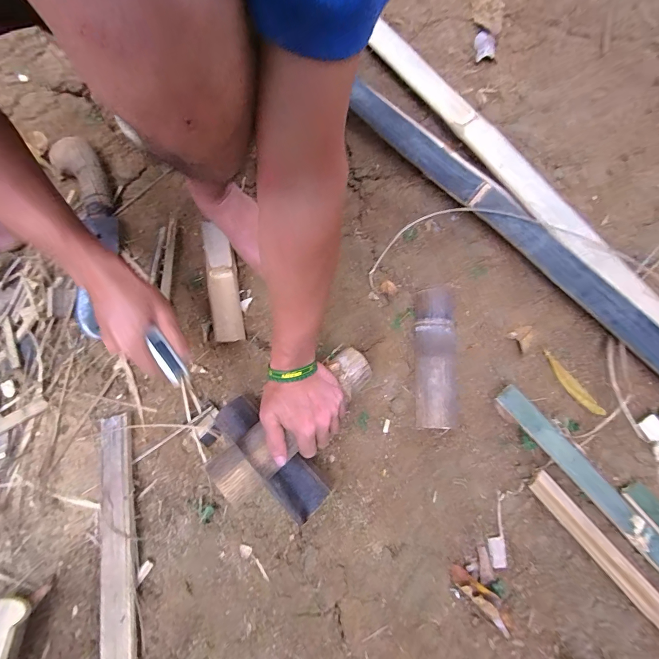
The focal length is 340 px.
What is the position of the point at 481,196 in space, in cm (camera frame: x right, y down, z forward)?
(23.8, -20.7, 53.5)

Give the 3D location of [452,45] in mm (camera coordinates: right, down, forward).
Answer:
(239, -549, 663)

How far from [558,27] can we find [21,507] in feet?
4.048

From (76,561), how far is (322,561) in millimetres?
340

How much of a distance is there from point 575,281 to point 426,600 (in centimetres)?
47.8

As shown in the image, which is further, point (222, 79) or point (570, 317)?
point (570, 317)

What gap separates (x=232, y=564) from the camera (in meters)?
0.459

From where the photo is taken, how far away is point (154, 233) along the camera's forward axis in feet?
1.976

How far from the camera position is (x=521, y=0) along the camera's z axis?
2.249 feet

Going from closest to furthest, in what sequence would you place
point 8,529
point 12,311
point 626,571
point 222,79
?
1. point 222,79
2. point 626,571
3. point 8,529
4. point 12,311

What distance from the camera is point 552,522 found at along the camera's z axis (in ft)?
1.513

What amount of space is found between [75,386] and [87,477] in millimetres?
137

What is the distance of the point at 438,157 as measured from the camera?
56.1cm

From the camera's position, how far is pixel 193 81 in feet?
0.557

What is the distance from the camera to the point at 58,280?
564mm

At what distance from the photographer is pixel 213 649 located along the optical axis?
0.431 m

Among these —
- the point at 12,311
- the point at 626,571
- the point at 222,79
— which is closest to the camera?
the point at 222,79

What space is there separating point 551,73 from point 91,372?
3.184 feet

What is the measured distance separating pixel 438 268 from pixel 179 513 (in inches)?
21.51

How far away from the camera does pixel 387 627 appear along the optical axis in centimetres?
43.0

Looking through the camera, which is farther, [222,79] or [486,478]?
[486,478]

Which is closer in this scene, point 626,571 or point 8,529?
point 626,571

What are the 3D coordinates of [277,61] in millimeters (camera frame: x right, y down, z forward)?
(-30, -153, 196)
